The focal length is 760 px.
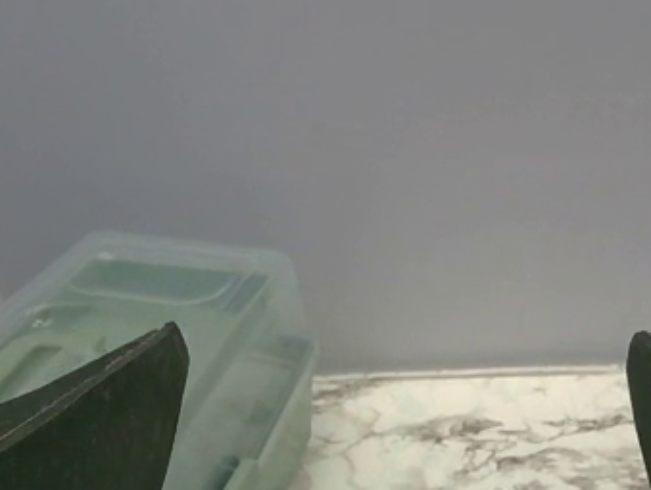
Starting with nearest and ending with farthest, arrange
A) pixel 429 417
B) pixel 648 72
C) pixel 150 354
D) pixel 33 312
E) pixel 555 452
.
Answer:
pixel 150 354
pixel 33 312
pixel 648 72
pixel 555 452
pixel 429 417

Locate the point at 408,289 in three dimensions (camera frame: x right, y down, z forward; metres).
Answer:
(0.086, 0.045, 0.768)

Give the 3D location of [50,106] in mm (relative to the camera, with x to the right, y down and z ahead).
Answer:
(-235, -120, 696)

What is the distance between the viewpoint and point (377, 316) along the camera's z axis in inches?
31.01

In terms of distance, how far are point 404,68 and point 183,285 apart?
26.1 cm

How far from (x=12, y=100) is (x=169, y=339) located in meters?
0.61

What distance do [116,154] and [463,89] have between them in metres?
0.32

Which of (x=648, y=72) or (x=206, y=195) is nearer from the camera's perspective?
(x=648, y=72)

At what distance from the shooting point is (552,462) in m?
0.68

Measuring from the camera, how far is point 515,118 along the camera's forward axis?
66.8 centimetres

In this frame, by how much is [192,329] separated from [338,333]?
0.891ft

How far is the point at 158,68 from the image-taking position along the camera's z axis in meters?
0.67

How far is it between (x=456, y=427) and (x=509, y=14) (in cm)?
39.2

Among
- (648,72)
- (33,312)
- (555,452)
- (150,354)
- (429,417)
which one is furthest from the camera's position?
(429,417)

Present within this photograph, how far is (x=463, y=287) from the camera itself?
76.2 cm

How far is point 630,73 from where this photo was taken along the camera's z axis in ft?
2.09

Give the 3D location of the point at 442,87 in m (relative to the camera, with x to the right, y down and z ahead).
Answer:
(0.104, -0.139, 0.659)

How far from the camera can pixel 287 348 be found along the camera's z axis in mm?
633

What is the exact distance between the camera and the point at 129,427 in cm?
12.7

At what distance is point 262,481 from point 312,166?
0.937 ft

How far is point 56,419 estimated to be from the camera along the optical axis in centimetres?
10.5

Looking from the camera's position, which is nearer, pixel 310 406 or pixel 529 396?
pixel 310 406

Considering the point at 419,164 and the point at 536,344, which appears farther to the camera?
the point at 536,344
